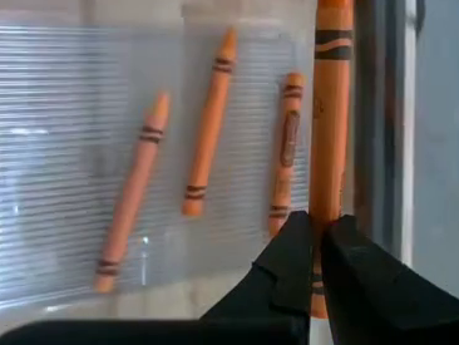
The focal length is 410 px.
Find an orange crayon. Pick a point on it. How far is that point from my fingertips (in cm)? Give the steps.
Where the fingertips would meet: pixel (325, 236), depth ≈ 10.9 cm
Orange crayon: pixel (151, 138), depth ≈ 18.5 cm
Ahead = object depth − fingertip depth = 18.5 − 10.9 = 7.6 cm
Right of the fingertips ≈ -7.2 cm
Down from the fingertips ≈ -3.2 cm
Straight-line distance = √(ahead² + right² + down²) = √(7.6² + (-7.2)² + (-3.2)²) = 10.9 cm
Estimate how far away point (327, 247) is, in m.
0.091
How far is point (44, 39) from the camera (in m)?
0.173
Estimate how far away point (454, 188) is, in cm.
25.5
